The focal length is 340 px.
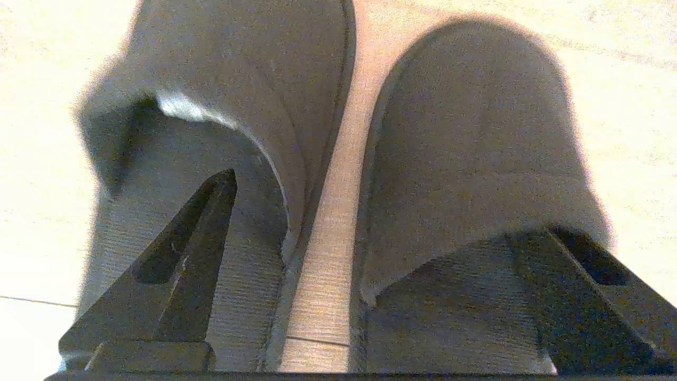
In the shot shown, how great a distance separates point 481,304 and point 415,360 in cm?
3.9

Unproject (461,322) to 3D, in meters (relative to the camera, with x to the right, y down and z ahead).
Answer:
(0.056, 0.060, 0.154)

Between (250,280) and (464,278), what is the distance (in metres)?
0.098

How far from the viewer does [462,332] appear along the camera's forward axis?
0.500 ft

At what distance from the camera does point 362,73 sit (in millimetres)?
191

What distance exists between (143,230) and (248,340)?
64mm

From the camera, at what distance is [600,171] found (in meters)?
0.196

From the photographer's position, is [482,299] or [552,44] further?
[552,44]

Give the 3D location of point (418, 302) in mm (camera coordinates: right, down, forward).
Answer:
(37, 51, 156)

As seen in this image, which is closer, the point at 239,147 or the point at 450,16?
the point at 239,147

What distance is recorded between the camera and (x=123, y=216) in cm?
14.3

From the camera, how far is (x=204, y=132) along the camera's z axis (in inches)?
6.26

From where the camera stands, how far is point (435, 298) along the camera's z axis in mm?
157

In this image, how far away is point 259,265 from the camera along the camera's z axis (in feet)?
0.503

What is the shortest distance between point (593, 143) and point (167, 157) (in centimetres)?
23.5

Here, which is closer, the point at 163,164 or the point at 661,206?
the point at 163,164

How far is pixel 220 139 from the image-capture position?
0.159 m

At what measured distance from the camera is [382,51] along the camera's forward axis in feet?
0.645

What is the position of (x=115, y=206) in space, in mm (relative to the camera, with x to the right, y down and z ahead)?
(-95, 6, 145)
